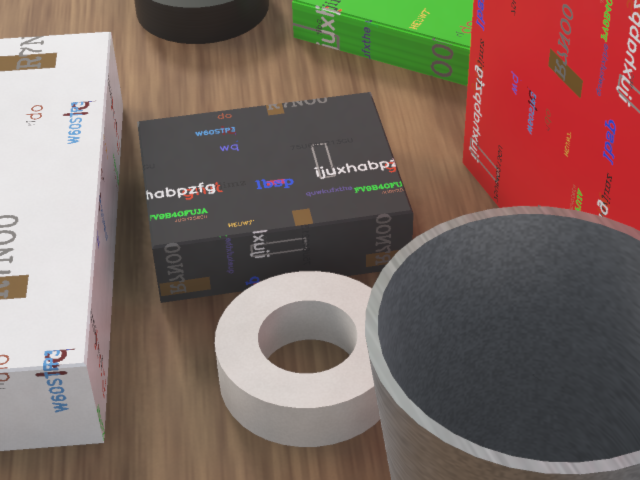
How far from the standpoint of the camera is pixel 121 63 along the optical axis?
55.1 cm

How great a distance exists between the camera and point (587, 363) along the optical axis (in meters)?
0.34

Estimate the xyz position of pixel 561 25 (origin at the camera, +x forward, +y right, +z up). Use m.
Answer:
(0.391, 0.075, 0.067)

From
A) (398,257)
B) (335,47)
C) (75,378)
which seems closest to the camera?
(398,257)

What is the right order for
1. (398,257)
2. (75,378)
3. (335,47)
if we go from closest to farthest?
1. (398,257)
2. (75,378)
3. (335,47)

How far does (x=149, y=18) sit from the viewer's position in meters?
0.56

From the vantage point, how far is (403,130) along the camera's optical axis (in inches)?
20.12

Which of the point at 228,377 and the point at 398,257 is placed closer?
the point at 398,257

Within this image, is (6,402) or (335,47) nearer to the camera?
(6,402)

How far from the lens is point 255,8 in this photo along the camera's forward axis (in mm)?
564

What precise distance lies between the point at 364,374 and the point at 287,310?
4.0 centimetres

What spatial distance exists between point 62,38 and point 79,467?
0.19m

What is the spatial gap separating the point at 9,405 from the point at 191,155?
122 millimetres

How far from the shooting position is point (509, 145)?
450 mm

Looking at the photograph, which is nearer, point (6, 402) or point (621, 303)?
point (621, 303)

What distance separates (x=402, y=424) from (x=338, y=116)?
0.21 meters

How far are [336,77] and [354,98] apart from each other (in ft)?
0.20

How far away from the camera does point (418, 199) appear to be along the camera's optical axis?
0.48 m

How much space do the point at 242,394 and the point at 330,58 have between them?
0.21 m

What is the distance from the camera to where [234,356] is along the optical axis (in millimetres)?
398

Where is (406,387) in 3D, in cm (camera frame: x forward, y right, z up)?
(32.7, 2.2, -3.8)

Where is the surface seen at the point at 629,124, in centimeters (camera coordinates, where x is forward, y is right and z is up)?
(37.1, 9.1, 3.4)

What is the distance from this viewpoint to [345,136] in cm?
46.5
